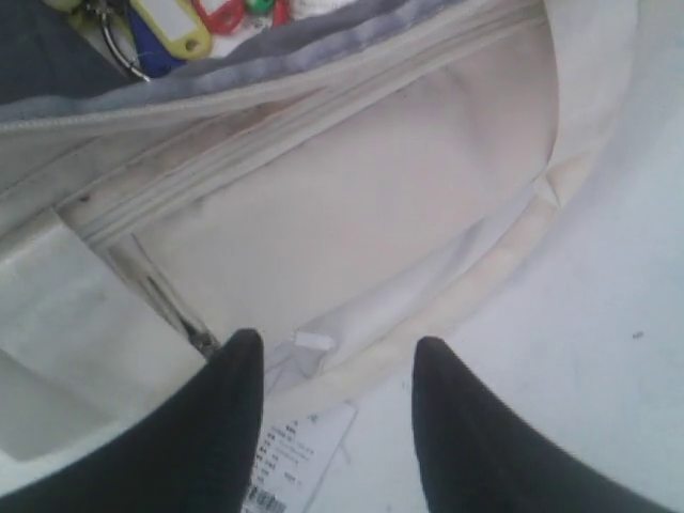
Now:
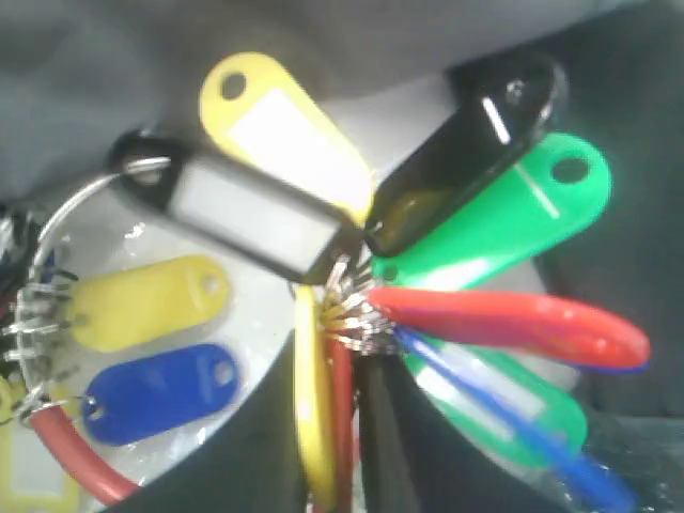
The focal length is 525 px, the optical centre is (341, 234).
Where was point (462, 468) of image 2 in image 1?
on the gripper
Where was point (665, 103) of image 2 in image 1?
out of view
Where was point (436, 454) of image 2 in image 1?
on the gripper
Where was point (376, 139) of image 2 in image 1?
out of view
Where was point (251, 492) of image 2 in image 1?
on the gripper
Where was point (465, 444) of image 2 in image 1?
on the gripper
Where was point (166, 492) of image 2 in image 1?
on the gripper
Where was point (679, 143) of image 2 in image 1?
out of view
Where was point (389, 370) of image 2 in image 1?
on the gripper
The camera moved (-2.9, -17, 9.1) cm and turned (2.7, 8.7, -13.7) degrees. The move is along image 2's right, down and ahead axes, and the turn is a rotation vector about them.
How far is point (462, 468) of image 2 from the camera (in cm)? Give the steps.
Match in image 1: it moves with the camera, so can't triangulate
Depth ~ 6.9 cm
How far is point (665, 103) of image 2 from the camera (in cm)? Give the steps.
Match in image 1: out of view, so can't triangulate
Depth ~ 15.2 cm
